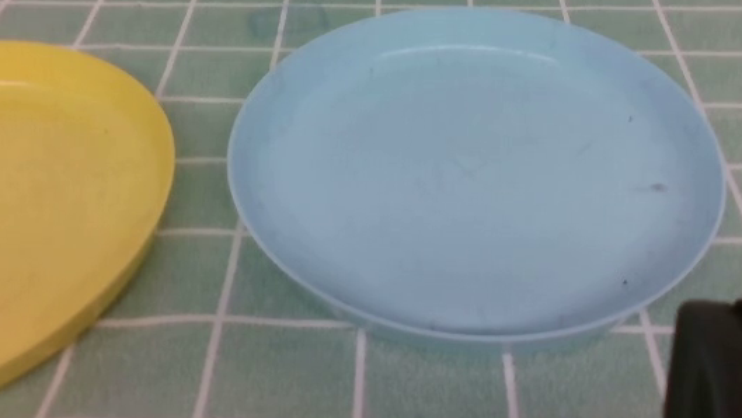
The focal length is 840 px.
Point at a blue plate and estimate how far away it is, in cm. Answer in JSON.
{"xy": [474, 171], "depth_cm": 34.3}
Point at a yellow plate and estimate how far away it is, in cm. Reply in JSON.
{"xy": [41, 190], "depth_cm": 33.2}
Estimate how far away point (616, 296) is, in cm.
29.5
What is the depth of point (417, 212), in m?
0.33
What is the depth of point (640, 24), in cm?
41.9
